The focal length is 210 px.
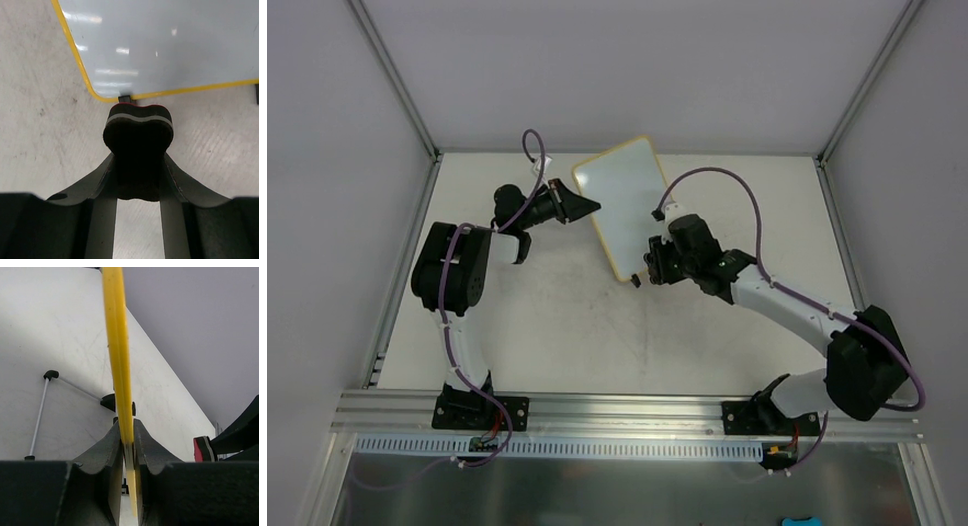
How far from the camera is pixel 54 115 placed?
0.926ft

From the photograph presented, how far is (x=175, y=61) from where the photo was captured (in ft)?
0.629

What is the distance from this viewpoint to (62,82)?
27.7 centimetres

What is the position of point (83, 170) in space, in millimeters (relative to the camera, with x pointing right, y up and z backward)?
(-60, -53, -278)

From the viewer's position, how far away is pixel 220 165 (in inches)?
9.48

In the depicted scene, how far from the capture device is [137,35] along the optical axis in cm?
18.4

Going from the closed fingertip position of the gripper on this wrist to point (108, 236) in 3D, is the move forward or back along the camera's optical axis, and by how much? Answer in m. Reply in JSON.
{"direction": "back", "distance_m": 0.054}

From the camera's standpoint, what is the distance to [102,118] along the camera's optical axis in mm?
268

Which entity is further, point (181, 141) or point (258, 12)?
point (181, 141)

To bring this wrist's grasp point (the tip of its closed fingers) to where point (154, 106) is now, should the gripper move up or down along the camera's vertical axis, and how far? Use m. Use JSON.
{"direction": "up", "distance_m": 0.033}

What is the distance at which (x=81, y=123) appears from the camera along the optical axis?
0.275 meters

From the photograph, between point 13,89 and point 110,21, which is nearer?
point 110,21

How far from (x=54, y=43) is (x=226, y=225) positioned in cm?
29.4

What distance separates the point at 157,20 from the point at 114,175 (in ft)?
0.442

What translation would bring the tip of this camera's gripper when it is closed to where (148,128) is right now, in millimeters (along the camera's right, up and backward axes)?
(4, 20, 32)

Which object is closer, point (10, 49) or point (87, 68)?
point (87, 68)

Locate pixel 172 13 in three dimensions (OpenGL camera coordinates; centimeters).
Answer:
(3.5, 9.3, -16.7)

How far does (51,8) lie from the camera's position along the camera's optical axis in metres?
0.275

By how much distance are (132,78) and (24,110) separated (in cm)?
16.6

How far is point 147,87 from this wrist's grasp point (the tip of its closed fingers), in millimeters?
91

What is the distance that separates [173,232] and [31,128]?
0.869ft

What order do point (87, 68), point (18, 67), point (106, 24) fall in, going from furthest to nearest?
point (18, 67), point (87, 68), point (106, 24)

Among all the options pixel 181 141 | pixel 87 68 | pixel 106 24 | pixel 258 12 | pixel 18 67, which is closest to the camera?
pixel 258 12

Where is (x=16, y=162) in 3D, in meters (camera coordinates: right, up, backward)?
(-0.156, -0.046, -0.299)

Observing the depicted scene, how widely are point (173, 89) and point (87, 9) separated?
0.104m

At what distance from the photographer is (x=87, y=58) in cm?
20.6

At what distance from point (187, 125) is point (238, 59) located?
9.3 centimetres
